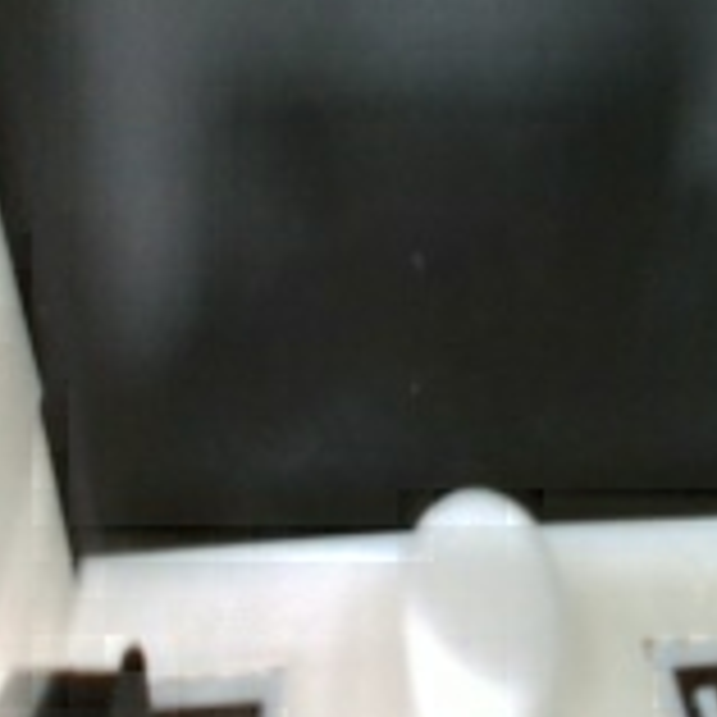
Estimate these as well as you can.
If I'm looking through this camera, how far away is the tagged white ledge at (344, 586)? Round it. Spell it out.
ten centimetres
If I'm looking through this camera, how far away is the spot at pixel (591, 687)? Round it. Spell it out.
nine centimetres
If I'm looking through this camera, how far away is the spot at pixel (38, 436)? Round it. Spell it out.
eleven centimetres
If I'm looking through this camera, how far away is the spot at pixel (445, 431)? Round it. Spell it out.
eleven centimetres
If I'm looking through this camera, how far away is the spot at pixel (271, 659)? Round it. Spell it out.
ten centimetres
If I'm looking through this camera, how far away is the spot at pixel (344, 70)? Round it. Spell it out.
nine centimetres
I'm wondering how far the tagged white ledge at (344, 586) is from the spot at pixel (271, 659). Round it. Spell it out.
one centimetre
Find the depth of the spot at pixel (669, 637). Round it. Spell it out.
ten centimetres
